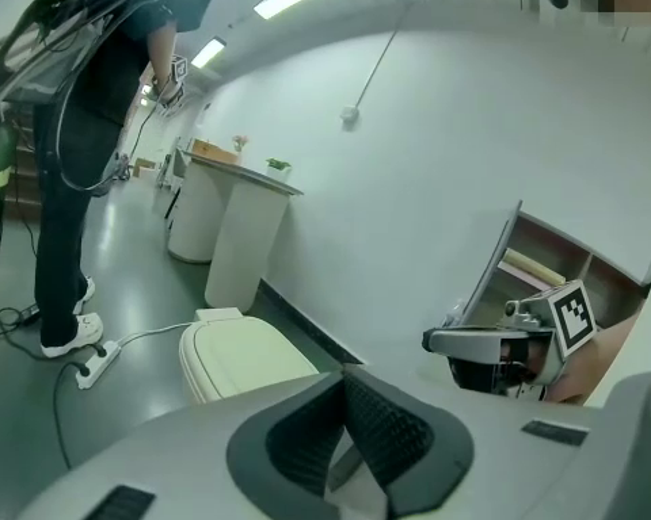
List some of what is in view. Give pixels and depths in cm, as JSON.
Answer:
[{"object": "white pedestal", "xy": [243, 243], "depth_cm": 103.7}]

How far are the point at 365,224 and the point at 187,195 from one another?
4.155 ft

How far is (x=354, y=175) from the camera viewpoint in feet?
3.693

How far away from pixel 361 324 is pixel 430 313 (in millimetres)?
368

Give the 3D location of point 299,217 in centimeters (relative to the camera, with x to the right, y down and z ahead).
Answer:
(-18.0, -28.9, 136.7)

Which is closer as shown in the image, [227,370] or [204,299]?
[227,370]

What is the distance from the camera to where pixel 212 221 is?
143.1 centimetres

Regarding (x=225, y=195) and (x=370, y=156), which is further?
(x=225, y=195)

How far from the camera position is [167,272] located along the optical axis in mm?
1219

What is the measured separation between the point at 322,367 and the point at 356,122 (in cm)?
147.0

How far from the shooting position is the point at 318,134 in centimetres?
132.4

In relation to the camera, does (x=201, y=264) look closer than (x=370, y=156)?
No

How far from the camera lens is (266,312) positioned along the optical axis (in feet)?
4.293

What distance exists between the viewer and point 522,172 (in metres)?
0.611

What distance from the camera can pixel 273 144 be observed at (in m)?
1.632

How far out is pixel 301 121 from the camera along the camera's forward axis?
144.4 centimetres

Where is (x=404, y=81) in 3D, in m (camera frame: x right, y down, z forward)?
(0.453, -1.094, 0.954)

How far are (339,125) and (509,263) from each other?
1.255 metres
